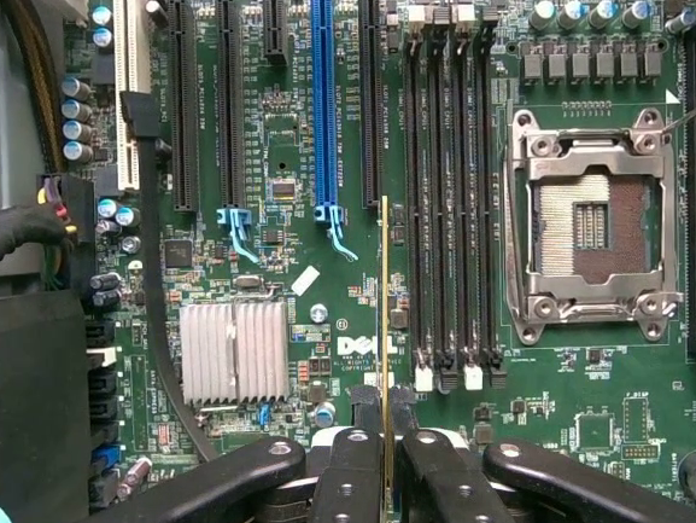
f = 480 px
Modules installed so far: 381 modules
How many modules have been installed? 381 modules
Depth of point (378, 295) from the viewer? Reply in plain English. Point (378, 295) sits 8.4 in from the camera.
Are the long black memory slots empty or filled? Empty
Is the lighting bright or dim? Bright and fairly even
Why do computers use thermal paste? It helps heat pass from the processor to its cooler.
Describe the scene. A black gripper holds a thin, flat piece edge-on above a green Dell motherboard. The board has a silver finned heatsink, a metal-framed CPU socket, and black, blue and white slots. Black cables and parts run along the left side.
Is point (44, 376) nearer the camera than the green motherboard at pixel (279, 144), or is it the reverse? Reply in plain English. In the depth comparison of point (44, 376) and the green motherboard at pixel (279, 144), the closer one is point (44, 376).
